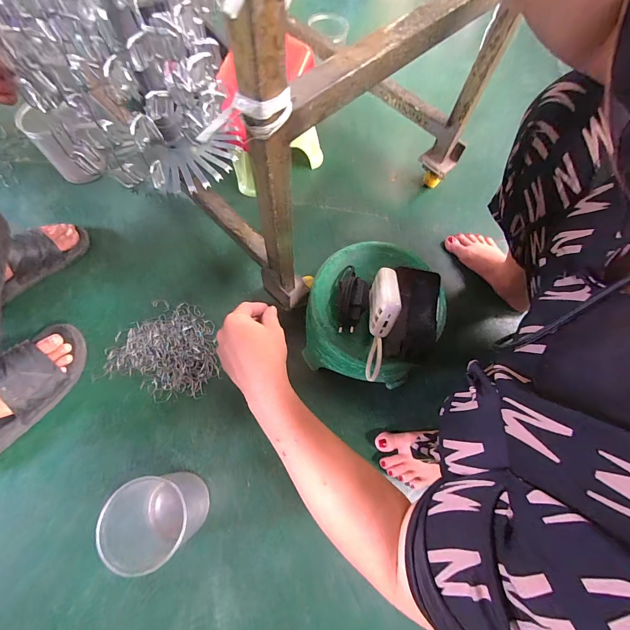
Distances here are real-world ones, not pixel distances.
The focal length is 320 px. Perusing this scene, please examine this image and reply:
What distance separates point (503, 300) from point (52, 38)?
78.4 centimetres

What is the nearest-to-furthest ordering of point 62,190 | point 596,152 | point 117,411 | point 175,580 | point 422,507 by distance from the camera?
1. point 422,507
2. point 596,152
3. point 175,580
4. point 117,411
5. point 62,190

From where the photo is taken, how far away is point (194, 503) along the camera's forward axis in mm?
496

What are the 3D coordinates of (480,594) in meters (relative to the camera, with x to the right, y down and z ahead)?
(0.091, 0.154, 0.175)

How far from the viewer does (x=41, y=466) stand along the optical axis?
0.535 m

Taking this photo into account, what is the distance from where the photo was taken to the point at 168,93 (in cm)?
38.8

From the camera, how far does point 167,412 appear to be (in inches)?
22.22

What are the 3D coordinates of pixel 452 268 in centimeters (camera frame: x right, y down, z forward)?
(31.0, -10.5, 71.4)

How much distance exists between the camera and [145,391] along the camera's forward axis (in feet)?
1.891

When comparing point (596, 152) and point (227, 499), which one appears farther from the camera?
point (227, 499)

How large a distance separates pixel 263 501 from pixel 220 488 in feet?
0.243

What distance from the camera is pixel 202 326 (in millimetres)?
629

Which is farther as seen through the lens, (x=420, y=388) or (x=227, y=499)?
(x=420, y=388)

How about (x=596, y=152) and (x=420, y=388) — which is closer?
(x=596, y=152)

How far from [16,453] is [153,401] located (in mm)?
231

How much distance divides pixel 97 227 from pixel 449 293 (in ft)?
2.603

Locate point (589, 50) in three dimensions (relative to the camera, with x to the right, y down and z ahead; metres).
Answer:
(0.265, -0.255, 0.306)

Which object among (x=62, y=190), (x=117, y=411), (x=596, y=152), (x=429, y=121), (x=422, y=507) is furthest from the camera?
(x=62, y=190)

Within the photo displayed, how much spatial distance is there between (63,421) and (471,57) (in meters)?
1.243

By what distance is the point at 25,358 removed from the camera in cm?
53.6

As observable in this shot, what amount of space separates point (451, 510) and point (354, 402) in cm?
39.1

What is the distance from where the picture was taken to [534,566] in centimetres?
14.2

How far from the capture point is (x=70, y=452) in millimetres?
545
